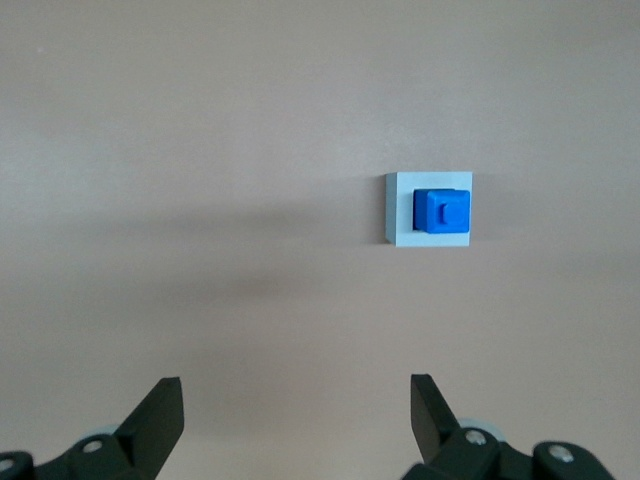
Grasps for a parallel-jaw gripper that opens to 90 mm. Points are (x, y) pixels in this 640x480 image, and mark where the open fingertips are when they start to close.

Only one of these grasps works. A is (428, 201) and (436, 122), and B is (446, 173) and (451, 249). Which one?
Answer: B

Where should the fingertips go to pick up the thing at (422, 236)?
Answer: [[444, 249], [459, 170]]

